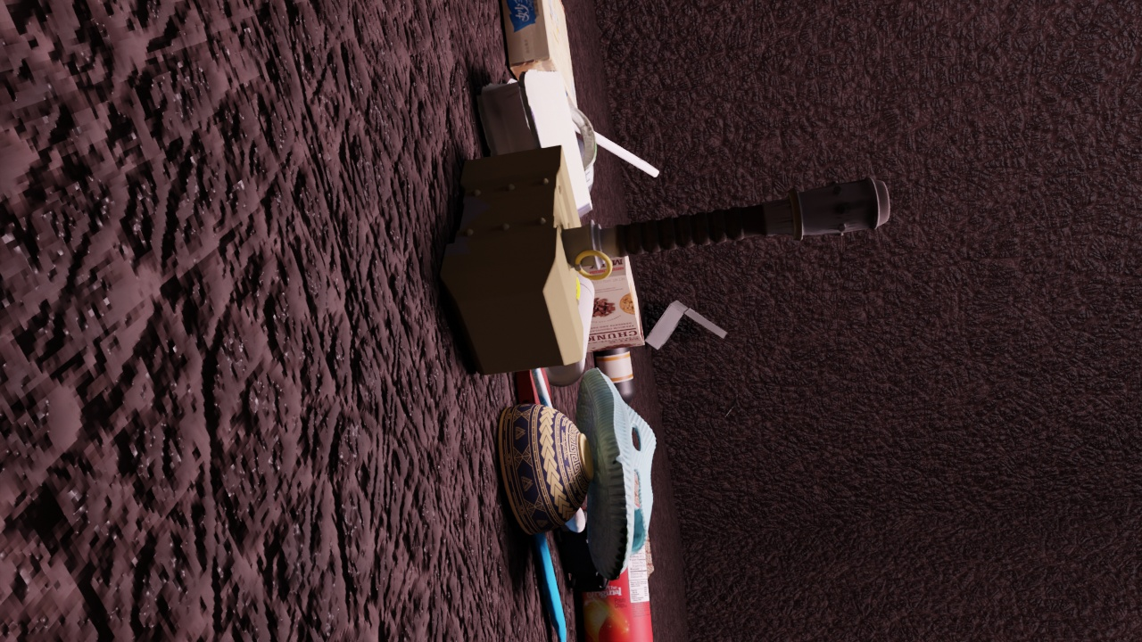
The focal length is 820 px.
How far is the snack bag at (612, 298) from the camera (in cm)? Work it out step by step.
Edges: (615, 258), (626, 347)
Physical span across the view ≈ 13.0 cm
Span in pixels = √((626 - 615)² + (347 - 258)²) = 90 px
Distance = focal length × physical span / span in pixels = 820 × 13.0 / 90 = 118.4 cm
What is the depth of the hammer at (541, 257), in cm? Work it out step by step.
Edges: (441, 266), (888, 218)
Physical span across the view ≈ 35.3 cm
Span in pixels = √((888 - 441)² + (266 - 218)²) = 450 px
Distance = focal length × physical span / span in pixels = 820 × 35.3 / 450 = 64.3 cm
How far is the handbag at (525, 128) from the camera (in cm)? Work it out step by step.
Edges: (545, 71), (580, 215)
Physical span across the view ≈ 15.3 cm
Span in pixels = √((580 - 545)² + (215 - 71)²) = 148 px
Distance = focal length × physical span / span in pixels = 820 × 15.3 / 148 = 84.8 cm
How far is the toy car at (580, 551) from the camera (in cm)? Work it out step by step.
Edges: (577, 512), (603, 590)
Physical span across the view ≈ 8.8 cm
Span in pixels = √((603 - 577)² + (590 - 512)²) = 82 px
Distance = focal length × physical span / span in pixels = 820 × 8.8 / 82 = 88.0 cm
